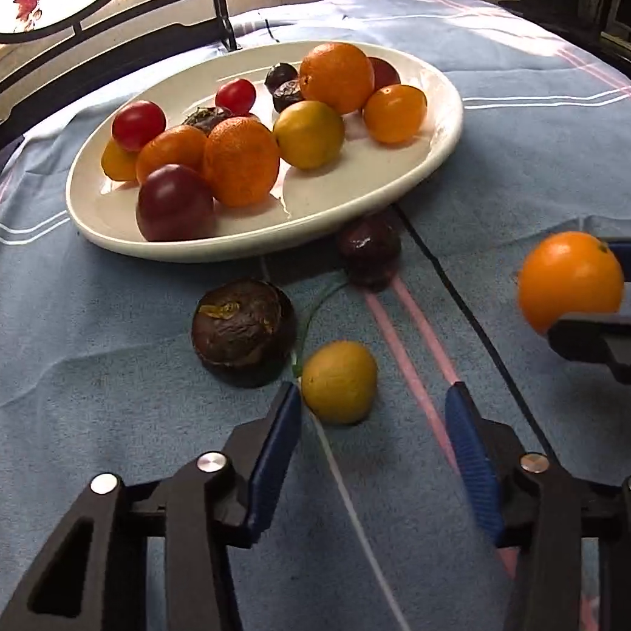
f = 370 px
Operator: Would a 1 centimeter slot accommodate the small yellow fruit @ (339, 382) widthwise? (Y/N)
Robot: N
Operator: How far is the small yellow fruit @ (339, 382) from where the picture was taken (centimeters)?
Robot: Its depth is about 11.2 centimeters.
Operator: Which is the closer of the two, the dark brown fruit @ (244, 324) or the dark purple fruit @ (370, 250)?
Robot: It looks like the dark brown fruit is nearer.
